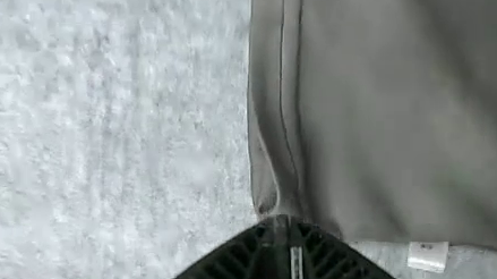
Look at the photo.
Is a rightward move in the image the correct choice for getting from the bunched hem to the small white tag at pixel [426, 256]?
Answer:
Yes
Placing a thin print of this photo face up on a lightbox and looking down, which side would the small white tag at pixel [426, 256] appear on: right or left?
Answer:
Right
